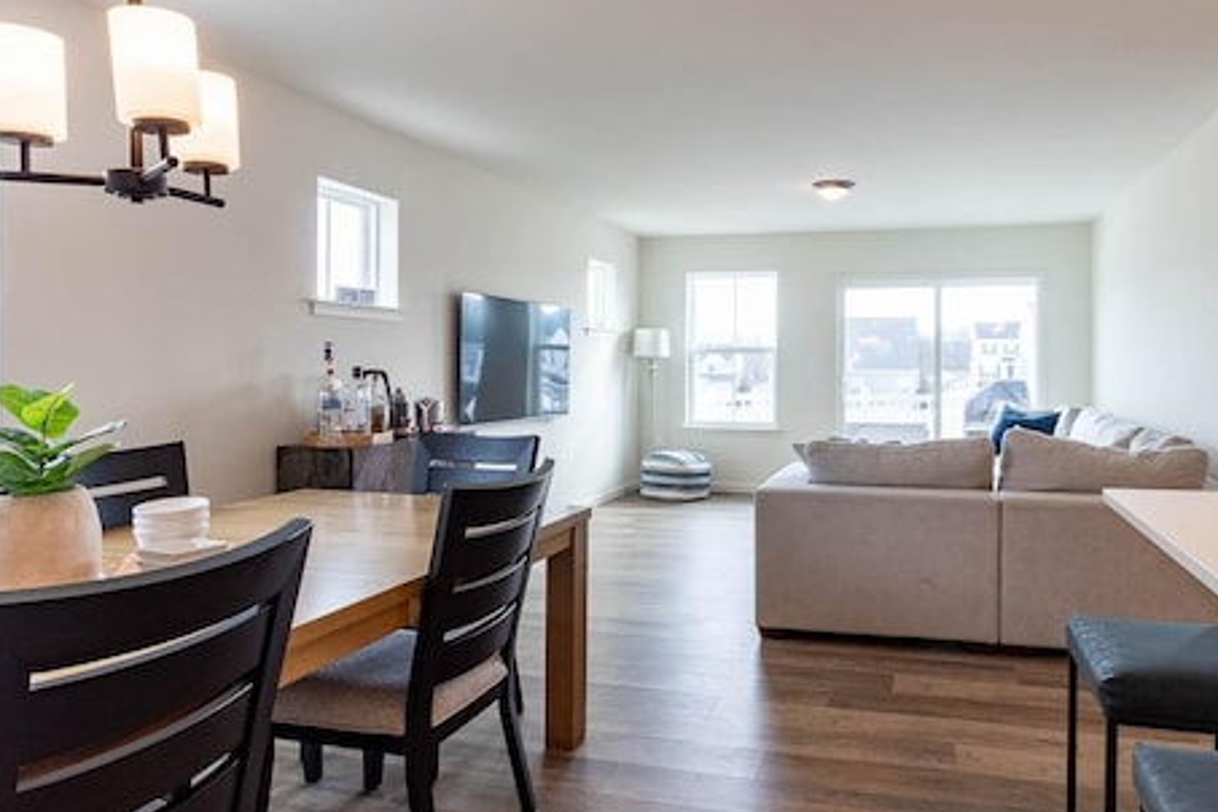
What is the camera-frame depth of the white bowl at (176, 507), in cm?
178.7
